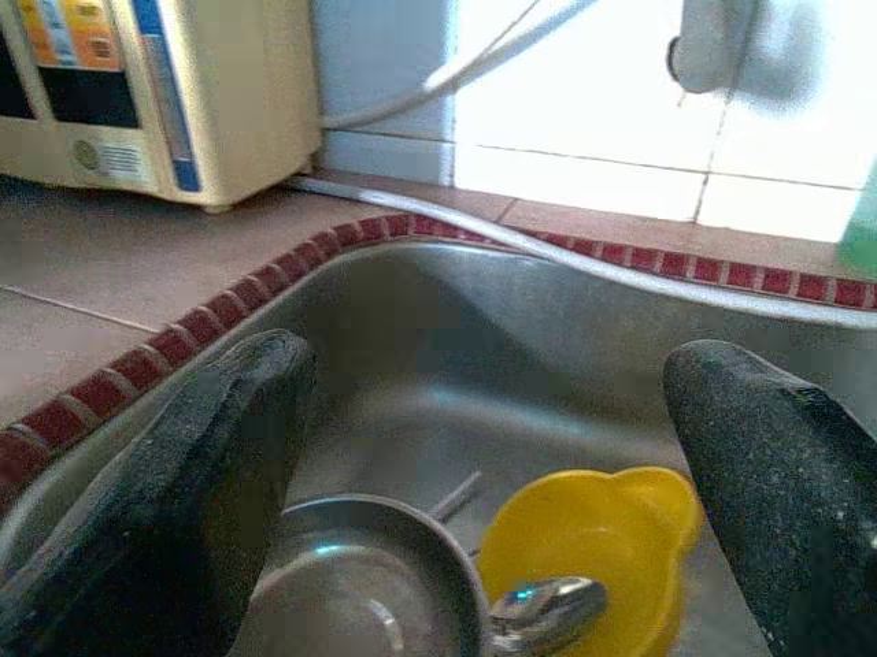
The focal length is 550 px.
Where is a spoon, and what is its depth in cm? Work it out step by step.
Pixel: (543, 609)
Edge pixels: (489, 631), (605, 604)
Span in pixels = √((605 − 489)² + (631 − 604)²) = 119 px
Actual span ≈ 5.9 cm
Depth = focal length × actual span ÷ span in pixels = 550 × 5.9 ÷ 119 = 27.3 cm
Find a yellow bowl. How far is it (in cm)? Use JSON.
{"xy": [588, 548], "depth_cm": 28.8}
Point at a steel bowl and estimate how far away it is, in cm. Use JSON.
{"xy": [355, 587], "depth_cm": 30.5}
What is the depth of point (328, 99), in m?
0.459
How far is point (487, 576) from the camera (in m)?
0.294
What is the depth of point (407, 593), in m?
0.301
